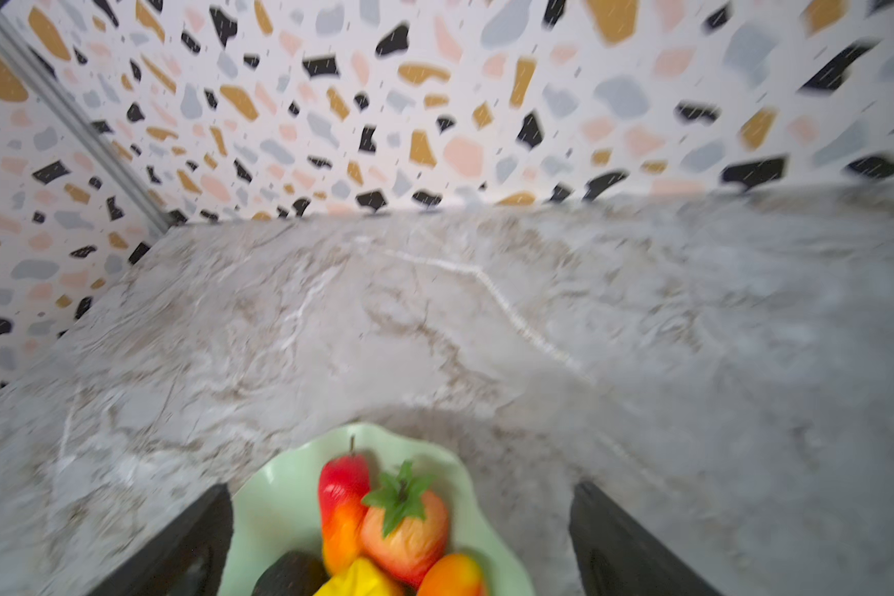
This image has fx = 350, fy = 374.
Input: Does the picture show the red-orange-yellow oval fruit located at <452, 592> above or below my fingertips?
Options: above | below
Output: below
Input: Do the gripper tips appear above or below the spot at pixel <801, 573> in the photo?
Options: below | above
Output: above
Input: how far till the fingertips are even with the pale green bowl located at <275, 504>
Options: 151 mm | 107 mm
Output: 107 mm
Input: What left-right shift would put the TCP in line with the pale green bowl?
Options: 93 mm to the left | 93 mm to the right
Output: 93 mm to the left
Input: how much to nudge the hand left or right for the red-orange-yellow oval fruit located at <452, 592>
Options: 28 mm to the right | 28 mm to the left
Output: 28 mm to the right
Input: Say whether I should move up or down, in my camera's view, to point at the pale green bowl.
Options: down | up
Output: down
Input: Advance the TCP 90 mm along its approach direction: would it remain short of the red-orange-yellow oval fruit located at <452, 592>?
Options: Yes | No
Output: No
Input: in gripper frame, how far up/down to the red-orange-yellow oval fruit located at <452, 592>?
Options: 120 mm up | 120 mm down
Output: 120 mm down
